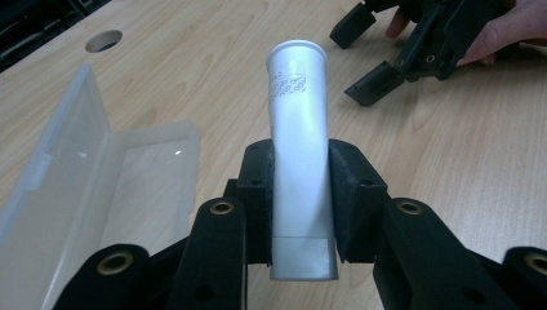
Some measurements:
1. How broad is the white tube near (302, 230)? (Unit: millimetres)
18
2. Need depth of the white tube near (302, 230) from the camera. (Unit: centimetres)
8.8
